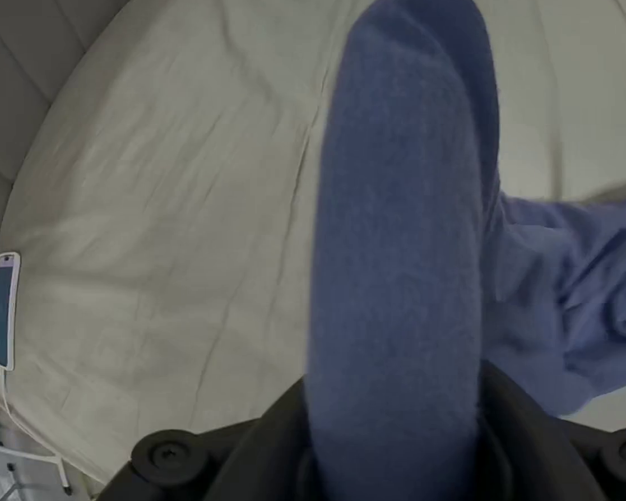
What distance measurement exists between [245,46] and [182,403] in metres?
0.40

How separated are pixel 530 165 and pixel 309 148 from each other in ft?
0.69

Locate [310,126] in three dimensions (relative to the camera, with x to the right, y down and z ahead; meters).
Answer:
(-0.006, -0.119, 0.296)

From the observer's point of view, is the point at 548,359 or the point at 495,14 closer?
the point at 548,359

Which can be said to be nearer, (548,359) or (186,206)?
(548,359)

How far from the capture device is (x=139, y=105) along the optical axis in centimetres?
37.1

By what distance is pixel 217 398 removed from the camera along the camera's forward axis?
240 mm

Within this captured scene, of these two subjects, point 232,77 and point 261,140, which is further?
point 232,77

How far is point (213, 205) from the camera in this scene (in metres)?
0.29

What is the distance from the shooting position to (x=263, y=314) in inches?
9.98

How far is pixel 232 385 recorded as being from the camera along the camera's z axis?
9.50 inches

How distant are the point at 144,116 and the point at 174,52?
124 mm

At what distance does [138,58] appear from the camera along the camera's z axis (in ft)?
1.37

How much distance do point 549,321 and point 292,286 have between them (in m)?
0.20

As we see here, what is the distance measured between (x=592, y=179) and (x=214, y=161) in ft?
1.24

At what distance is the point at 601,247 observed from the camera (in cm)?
18.1

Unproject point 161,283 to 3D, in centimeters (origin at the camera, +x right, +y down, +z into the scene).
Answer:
(-14.2, 3.4, 28.2)

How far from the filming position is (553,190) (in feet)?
0.74

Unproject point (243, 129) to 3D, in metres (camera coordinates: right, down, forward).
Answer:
(-0.076, -0.121, 0.313)

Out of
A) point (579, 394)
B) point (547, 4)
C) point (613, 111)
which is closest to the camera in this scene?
point (579, 394)

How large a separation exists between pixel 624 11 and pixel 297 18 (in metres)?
0.63

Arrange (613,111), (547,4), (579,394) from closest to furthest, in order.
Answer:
(579,394) → (613,111) → (547,4)

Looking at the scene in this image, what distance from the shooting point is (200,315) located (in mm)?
265
